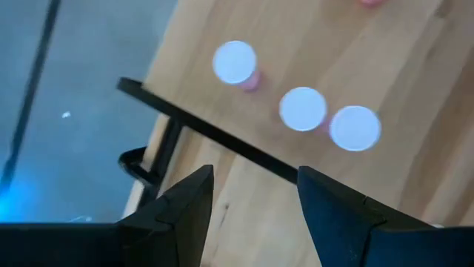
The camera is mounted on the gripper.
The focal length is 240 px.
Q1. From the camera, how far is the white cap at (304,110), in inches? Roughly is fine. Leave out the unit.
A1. 6

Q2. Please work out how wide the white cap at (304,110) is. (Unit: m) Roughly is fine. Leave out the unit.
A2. 0.03

